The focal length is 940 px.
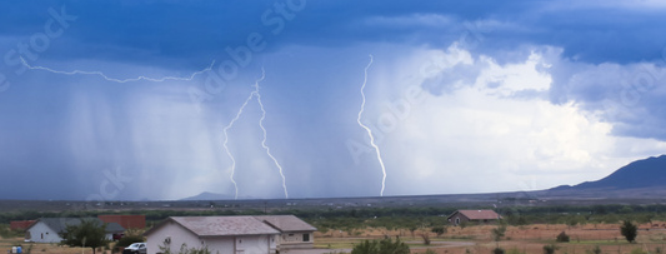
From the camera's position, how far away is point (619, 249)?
6367cm

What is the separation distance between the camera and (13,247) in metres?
79.5

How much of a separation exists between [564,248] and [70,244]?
37468mm

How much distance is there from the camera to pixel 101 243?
72471 millimetres

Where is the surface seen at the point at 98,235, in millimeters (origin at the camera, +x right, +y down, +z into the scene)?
(-17944, 8303, 71835)

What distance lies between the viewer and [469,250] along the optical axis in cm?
6761

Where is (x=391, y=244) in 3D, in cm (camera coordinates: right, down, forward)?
(214, 429, 3437)

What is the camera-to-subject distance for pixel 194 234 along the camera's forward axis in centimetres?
6702

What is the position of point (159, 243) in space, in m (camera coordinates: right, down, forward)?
(-12.74, 8.52, 68.97)

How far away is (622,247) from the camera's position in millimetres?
69122

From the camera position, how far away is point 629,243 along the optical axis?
242 ft

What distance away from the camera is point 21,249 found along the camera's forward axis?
7304 centimetres

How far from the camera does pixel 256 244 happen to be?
2799 inches
